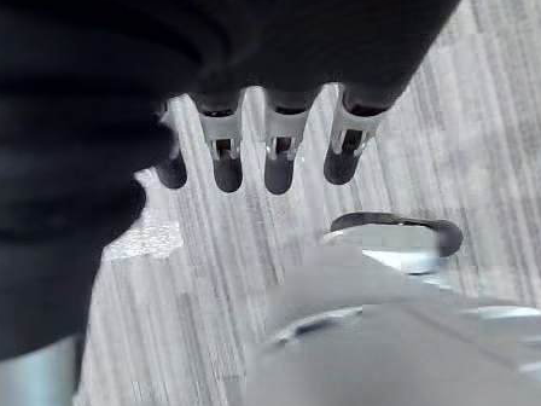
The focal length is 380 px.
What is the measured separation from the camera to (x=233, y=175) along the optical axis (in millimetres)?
188

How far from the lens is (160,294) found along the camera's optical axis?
0.77m

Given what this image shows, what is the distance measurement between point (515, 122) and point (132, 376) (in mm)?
861

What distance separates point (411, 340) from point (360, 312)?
0.099 feet

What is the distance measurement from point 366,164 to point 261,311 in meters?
0.32

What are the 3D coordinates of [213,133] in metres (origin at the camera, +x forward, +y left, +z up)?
(0.152, 0.023, 0.028)

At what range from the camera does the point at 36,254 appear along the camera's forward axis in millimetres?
61

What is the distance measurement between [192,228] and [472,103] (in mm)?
507

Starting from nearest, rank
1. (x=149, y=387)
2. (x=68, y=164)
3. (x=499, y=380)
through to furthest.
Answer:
(x=68, y=164) < (x=499, y=380) < (x=149, y=387)

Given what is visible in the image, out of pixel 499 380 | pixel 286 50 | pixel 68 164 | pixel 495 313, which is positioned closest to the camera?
pixel 68 164

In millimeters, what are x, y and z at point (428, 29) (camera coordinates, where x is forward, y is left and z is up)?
(96, -36, 40)

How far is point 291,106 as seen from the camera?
12.9 centimetres

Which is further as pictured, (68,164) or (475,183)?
(475,183)

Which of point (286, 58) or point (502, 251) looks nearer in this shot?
point (286, 58)

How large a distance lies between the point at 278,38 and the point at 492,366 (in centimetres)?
11.9

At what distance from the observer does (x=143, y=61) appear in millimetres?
62

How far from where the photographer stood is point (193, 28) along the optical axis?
0.07 m

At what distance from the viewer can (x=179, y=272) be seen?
0.75 m

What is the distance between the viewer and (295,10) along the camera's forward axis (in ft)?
0.25

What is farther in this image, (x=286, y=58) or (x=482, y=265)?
(x=482, y=265)

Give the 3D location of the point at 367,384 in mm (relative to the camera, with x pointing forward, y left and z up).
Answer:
(132, -33, -63)

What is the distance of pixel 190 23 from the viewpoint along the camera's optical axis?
6.6cm

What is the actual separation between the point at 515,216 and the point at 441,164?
12.7cm
